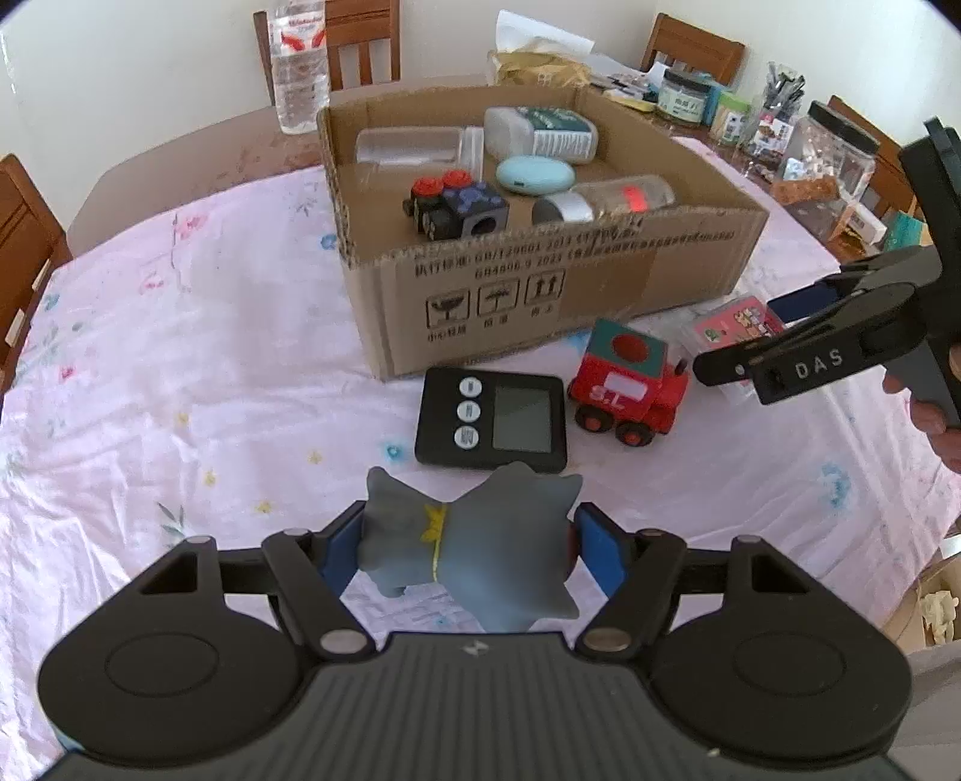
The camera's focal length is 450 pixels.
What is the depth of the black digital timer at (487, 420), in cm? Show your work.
True span ~ 6.8 cm
Opposite edges: (419, 414), (566, 428)
Apparent span = sqrt((566 - 419)**2 + (428 - 414)**2) = 148 px
Depth = focal length * true span / apparent span = 450 * 6.8 / 148 = 20.7 cm
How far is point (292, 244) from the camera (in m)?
0.286
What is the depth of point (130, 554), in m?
0.155
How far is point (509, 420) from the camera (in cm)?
20.5
